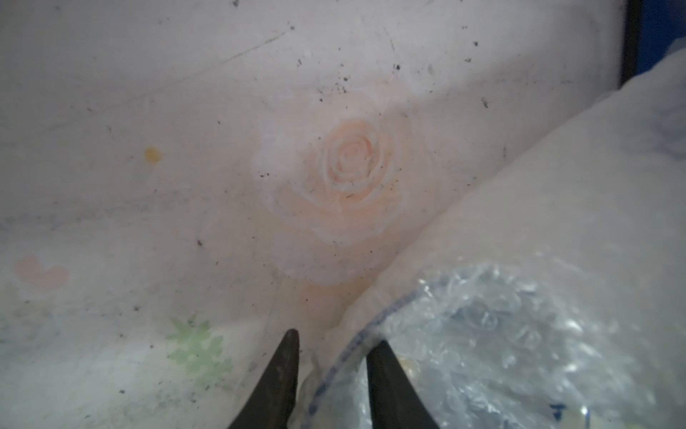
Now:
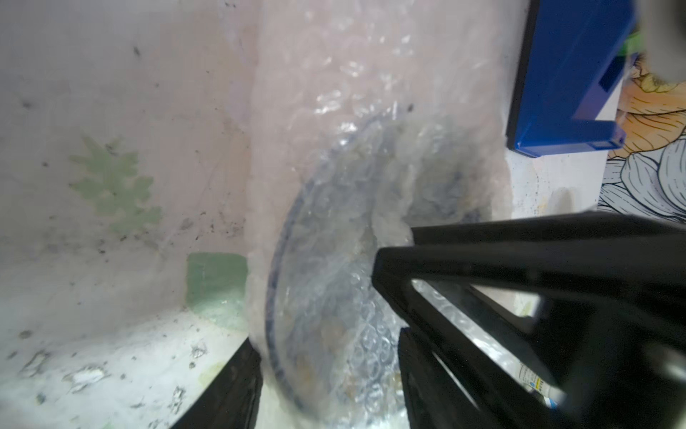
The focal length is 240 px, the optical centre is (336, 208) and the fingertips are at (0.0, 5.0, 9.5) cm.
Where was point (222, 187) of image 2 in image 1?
[277, 328]
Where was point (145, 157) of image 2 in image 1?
[215, 321]
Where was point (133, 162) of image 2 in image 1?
[207, 328]
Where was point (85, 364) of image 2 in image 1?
out of view
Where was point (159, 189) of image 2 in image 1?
[228, 343]
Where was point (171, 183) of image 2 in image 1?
[236, 336]
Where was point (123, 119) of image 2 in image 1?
[196, 298]
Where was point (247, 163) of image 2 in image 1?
[298, 298]
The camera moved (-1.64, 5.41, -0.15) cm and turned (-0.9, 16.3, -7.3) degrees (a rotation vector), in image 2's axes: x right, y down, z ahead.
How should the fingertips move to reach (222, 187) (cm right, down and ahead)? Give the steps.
Match in image 1: (277, 328)
Lens distortion: small
Without the rotation = (277, 328) rotated by (0.9, -16.3, 7.3) degrees = (180, 325)
Disparity in y = 325 − 187 = 138 px
Pixels from centre = 325 − 208 = 117 px
Depth = (focal length × move down − pixels from centre × move ahead) ÷ disparity = (240 × 5.41 − 117 × (-0.15)) ÷ 138 = (1298.4 − (-17.55)) ÷ 138 = 1315.95 ÷ 138 = 9.5 cm
Right of the camera = (x − centre x) × depth ÷ focal length = (222 − 336) × 9.5 ÷ 240 = -4.5 cm
Down from the camera = (y − centre y) × depth ÷ focal length = (187 − 208) × 9.5 ÷ 240 = -0.8 cm
Offset = (right, down, depth) − fingertips = (-4.5, -0.8, 9.5) − (0.0, 5.0, 9.5) = (-4.5, -5.8, 0.0) cm
Would closing now pinch that exact spot? no
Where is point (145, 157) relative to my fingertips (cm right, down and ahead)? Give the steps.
Match in image 1: (215, 321)
Lens distortion: small
Without the rotation = (215, 321) rotated by (0.9, -16.3, 7.3) degrees = (95, 317)
Disparity in y = 317 − 157 = 160 px
Pixels from centre = 317 − 208 = 109 px
Depth = (focal length × move down − pixels from centre × move ahead) ÷ disparity = (240 × 5.41 − 109 × (-0.15)) ÷ 160 = (1298.4 − (-16.35)) ÷ 160 = 1314.75 ÷ 160 = 8.2 cm
Right of the camera = (x − centre x) × depth ÷ focal length = (145 − 336) × 8.2 ÷ 240 = -6.5 cm
Down from the camera = (y − centre y) × depth ÷ focal length = (157 − 208) × 8.2 ÷ 240 = -1.7 cm
Offset = (right, down, depth) − fingertips = (-6.5, -1.7, 8.2) − (0.0, 5.0, 9.5) = (-6.5, -6.7, -1.3) cm
Would closing now pinch that exact spot? no
